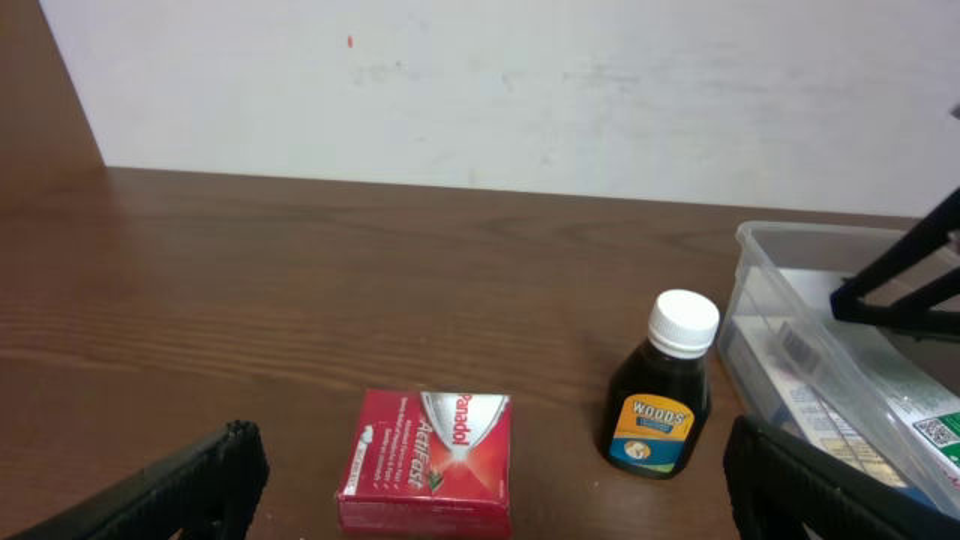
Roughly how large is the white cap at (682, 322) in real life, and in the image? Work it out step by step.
Physical span: about 3.4 cm
Edges: (672, 356), (693, 292)
Apparent span = sqrt((693 - 672)^2 + (356 - 292)^2) = 67 px
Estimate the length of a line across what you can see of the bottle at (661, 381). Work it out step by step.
Physical span: about 4.9 cm
Edges: (621, 364), (710, 403)
Apparent span = sqrt((710 - 621)^2 + (403 - 364)^2) = 97 px
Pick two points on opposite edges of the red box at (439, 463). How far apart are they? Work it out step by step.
Physical span: about 8.0 cm
Edges: (351, 460), (507, 466)
Apparent span = sqrt((507 - 351)^2 + (466 - 460)^2) = 156 px
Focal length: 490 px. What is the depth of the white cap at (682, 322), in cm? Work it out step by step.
Distance = focal length * physical span / apparent span = 490 * 3.4 / 67 = 24.9 cm
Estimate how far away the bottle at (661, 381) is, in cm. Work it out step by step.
Distance = focal length * physical span / apparent span = 490 * 4.9 / 97 = 24.8 cm
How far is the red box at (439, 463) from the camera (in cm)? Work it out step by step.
Distance = focal length * physical span / apparent span = 490 * 8.0 / 156 = 25.1 cm
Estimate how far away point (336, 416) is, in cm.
31.2
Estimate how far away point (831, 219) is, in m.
0.588
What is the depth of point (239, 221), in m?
0.533
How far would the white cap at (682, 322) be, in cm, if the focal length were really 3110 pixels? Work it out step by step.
Distance = focal length * physical span / apparent span = 3110 * 3.4 / 67 = 157.8 cm
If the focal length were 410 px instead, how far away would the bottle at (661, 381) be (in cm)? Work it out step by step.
Distance = focal length * physical span / apparent span = 410 * 4.9 / 97 = 20.7 cm
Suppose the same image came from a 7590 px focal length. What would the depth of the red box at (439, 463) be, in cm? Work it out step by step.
Distance = focal length * physical span / apparent span = 7590 * 8.0 / 156 = 389.2 cm
